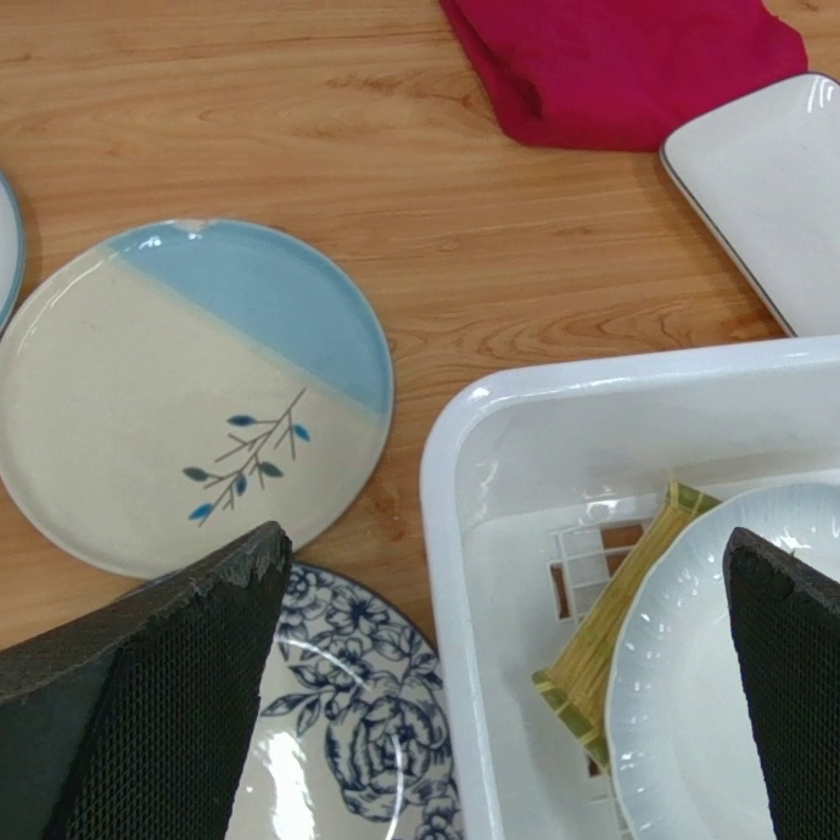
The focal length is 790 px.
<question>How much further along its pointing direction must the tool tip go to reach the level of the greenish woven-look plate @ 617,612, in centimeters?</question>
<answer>10 centimetres.</answer>
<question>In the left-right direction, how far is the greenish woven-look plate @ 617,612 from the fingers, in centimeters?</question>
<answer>5 centimetres to the right.</answer>
